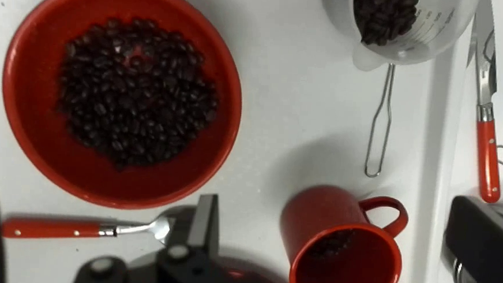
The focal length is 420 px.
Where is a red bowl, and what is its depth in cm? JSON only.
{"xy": [32, 103], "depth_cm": 31.4}
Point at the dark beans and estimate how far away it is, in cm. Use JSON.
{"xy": [138, 100], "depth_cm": 34.6}
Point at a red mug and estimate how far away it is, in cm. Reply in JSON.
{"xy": [315, 219], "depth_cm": 35.1}
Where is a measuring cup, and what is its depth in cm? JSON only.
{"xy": [434, 17], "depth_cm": 34.7}
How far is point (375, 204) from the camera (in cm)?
39.7
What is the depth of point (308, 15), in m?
0.342
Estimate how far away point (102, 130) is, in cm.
34.7
